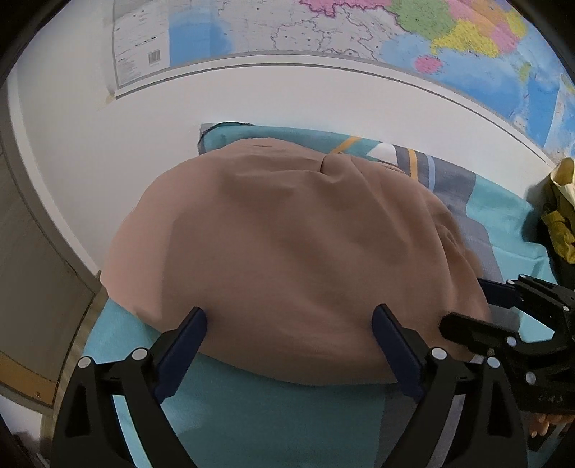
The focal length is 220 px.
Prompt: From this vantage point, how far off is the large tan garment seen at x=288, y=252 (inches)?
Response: 5.7 in.

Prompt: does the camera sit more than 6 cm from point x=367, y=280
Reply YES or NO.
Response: YES.

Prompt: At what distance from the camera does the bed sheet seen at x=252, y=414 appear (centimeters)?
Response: Around 10.1 cm.

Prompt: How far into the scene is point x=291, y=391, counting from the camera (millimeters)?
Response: It's 112 mm away.

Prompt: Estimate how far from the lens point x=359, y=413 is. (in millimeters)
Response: 102 mm from the camera.

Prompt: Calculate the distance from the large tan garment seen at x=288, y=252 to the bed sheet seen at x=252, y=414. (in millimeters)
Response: I get 106 mm.

